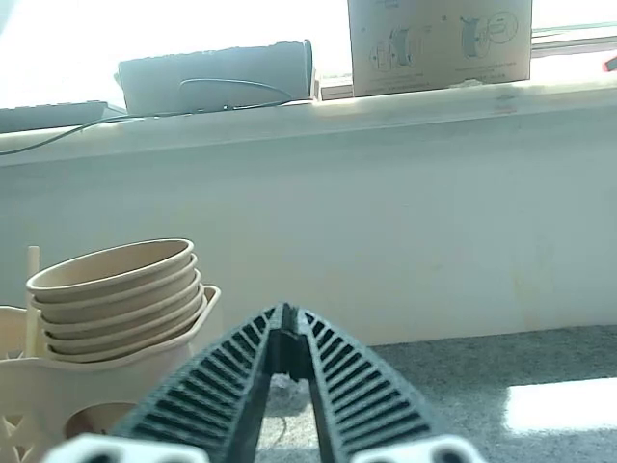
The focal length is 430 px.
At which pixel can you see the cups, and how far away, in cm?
(116, 289), 18.1 cm

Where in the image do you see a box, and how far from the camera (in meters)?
[439, 43], 0.466 meters

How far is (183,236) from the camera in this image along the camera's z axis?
1.591 feet

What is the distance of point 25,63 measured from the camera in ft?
2.590

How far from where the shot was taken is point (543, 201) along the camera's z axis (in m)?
0.468

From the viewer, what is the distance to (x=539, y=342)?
0.473 m

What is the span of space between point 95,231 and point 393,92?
0.366 m

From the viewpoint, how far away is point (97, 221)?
1.580ft

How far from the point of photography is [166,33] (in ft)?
2.529

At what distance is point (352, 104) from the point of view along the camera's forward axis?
416 millimetres

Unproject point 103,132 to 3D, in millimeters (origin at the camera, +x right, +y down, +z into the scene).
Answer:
(-214, -99, 433)

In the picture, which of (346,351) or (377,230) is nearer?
(346,351)

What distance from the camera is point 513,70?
46.3cm

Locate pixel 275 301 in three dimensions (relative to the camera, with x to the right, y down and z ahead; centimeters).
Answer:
(-5.1, 8.0, 50.0)

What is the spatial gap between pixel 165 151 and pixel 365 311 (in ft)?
0.925

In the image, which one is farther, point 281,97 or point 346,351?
point 281,97

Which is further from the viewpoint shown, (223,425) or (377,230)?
(377,230)

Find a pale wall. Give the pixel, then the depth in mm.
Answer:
(405, 212), 474 mm

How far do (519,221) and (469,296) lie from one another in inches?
3.90

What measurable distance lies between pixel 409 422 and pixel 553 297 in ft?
1.580
